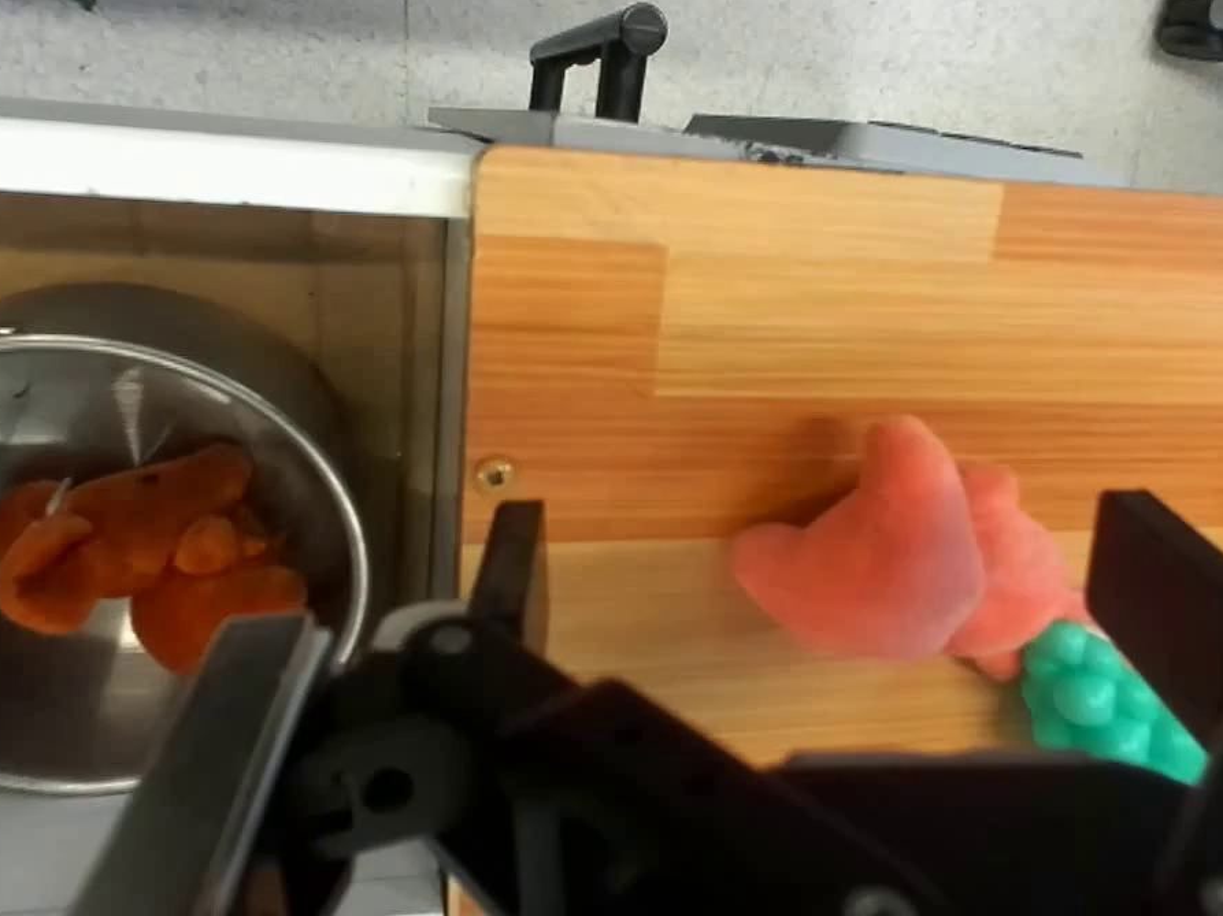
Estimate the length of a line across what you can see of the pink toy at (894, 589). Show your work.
Actual span ≈ 4.8 cm
Edge pixels: (823, 648), (1016, 489)
Span in the image = √((1016 − 823)² + (648 − 489)²) = 250 px
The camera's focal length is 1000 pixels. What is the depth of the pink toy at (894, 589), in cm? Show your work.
Depth = focal length × actual span / span in the image = 1000 × 4.8 / 250 = 19.2 cm
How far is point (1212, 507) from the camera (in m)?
0.24
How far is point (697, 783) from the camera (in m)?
0.08
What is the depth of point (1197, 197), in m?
0.22
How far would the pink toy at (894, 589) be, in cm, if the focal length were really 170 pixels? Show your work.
Depth = focal length × actual span / span in the image = 170 × 4.8 / 250 = 3.3 cm
